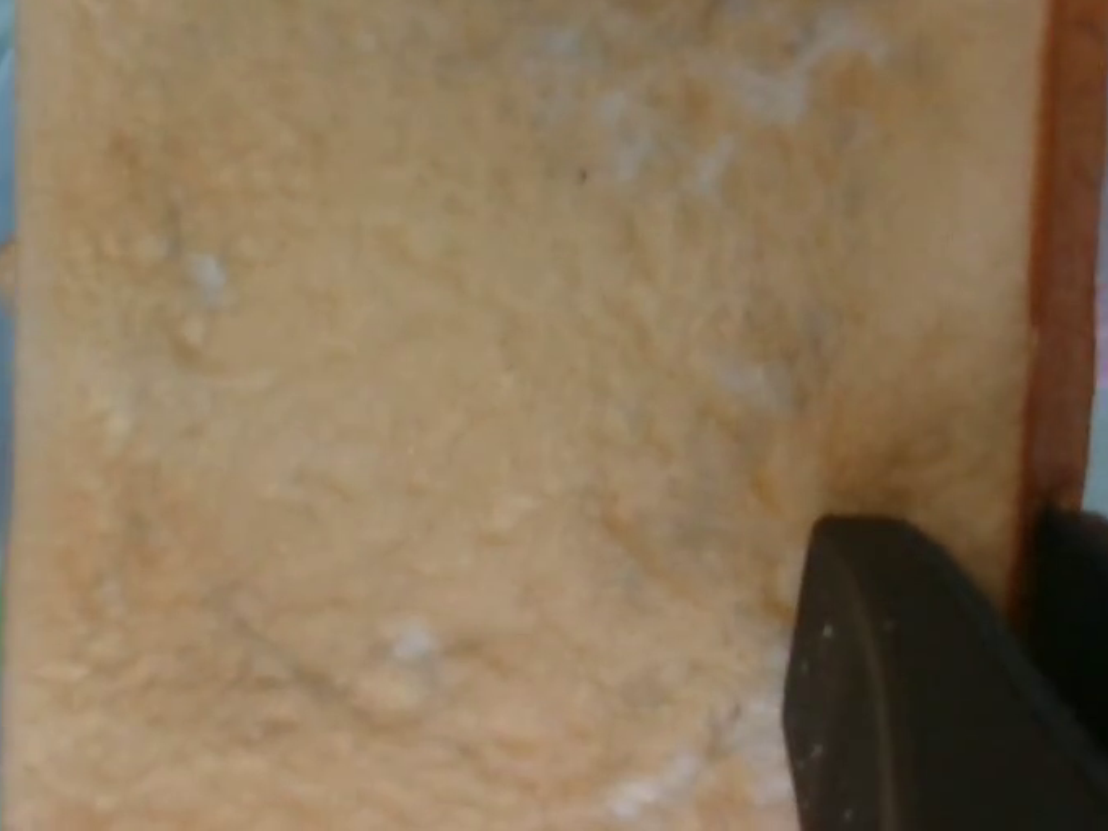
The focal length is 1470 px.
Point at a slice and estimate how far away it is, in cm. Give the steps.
Location: (509, 277)
Edges: (8, 244), (1095, 244)
Apparent size = 1095 - 8 = 1087 px
Actual size ≈ 11.0 cm
Distance = focal length · actual size / apparent size = 1470 · 11.0 / 1087 = 14.9 cm
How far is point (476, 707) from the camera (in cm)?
13.7
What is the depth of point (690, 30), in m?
0.127
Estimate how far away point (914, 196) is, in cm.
11.7
